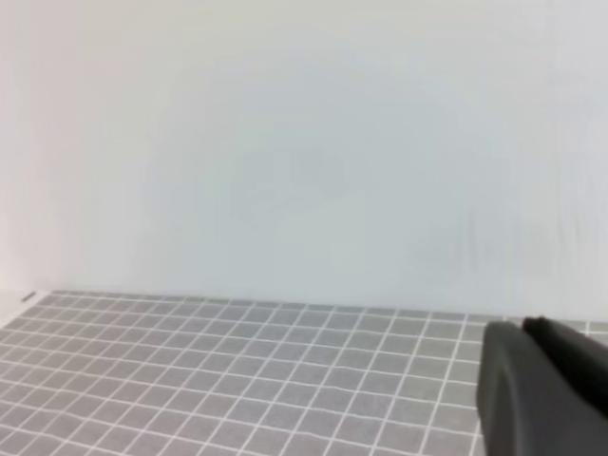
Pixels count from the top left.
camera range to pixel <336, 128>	67 centimetres
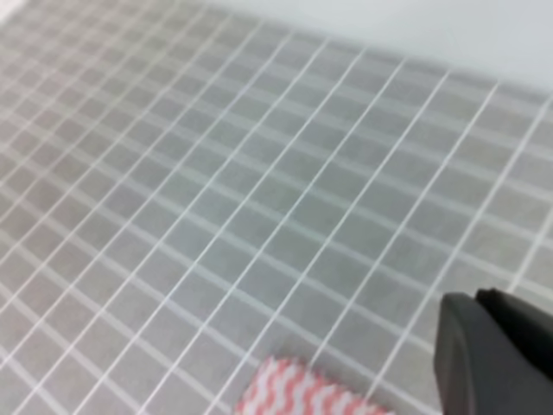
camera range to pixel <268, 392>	39 centimetres
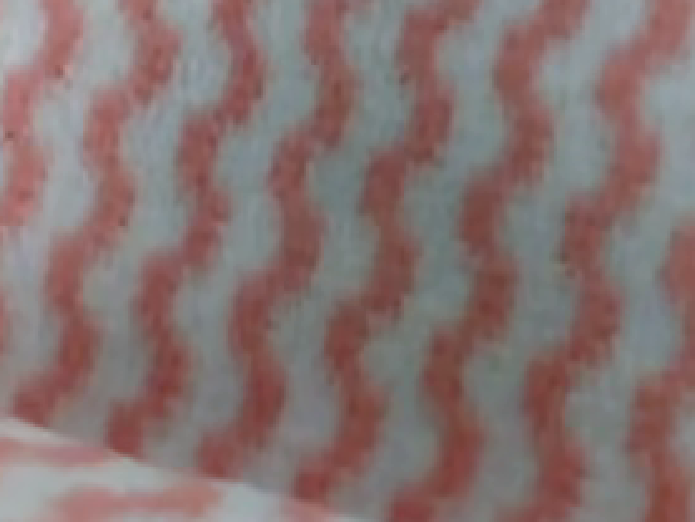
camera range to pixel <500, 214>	22 centimetres
